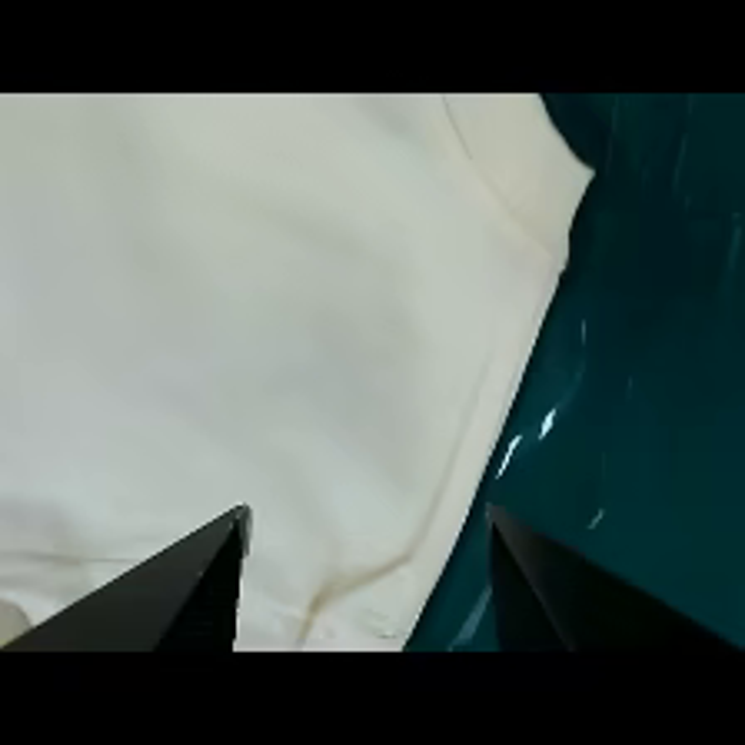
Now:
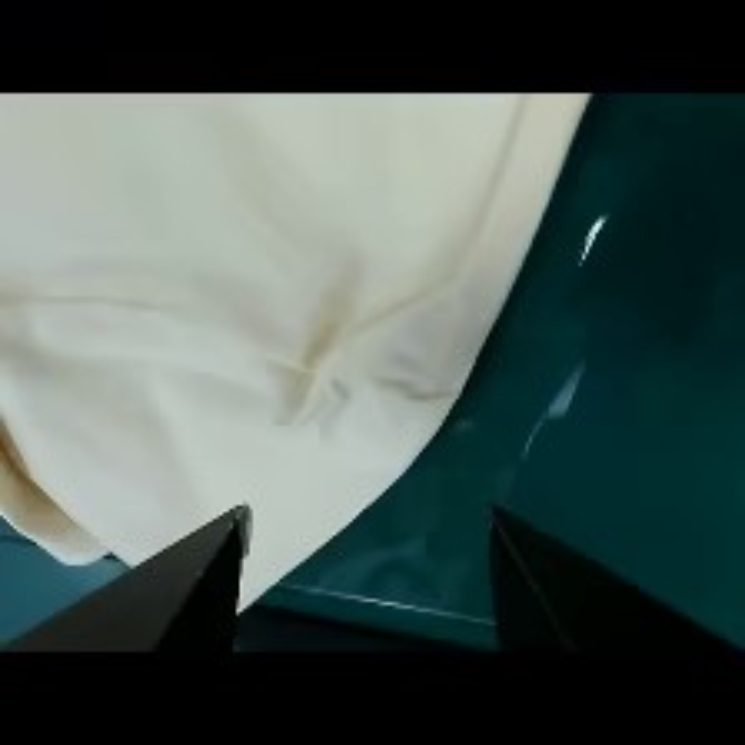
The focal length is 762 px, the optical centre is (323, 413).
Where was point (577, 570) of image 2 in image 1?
on the gripper
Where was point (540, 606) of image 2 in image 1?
on the gripper
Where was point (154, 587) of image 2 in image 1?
on the gripper
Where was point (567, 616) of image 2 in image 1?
on the gripper
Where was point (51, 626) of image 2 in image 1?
on the gripper
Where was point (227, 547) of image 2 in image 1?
on the gripper
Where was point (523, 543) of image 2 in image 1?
on the gripper
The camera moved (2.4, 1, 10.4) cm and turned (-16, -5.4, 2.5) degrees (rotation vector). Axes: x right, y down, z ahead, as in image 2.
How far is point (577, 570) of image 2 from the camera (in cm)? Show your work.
Same point in image 1: it moves with the camera, so can't triangulate
Depth by eye ≈ 13.5 cm
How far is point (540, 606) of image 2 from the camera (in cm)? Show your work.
Same point in image 1: it moves with the camera, so can't triangulate
Depth by eye ≈ 13.7 cm
